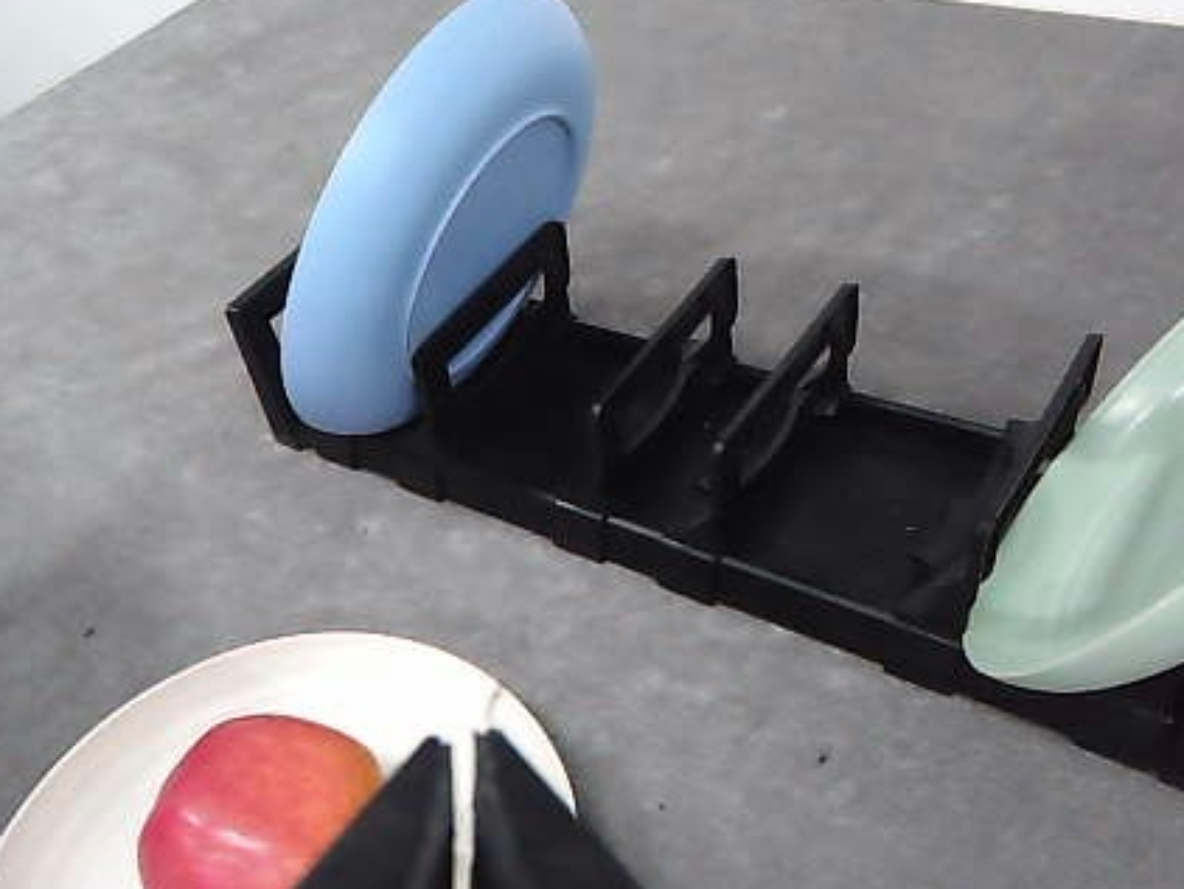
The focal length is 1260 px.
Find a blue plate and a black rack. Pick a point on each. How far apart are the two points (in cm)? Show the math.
Blue plate: pixel (469, 147), depth ~ 45.5 cm
Black rack: pixel (817, 506), depth ~ 49.5 cm
Gap across the image ~ 18.8 cm
Depth gap = 49.5 - 45.5 = 4.0 cm
Distance = sqrt(gap across the image**2 + depth gap**2) = sqrt(18.8**2 + 4.0**2) = 19.2 cm
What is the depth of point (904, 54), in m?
0.748
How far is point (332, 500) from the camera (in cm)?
56.5
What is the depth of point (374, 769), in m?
0.405
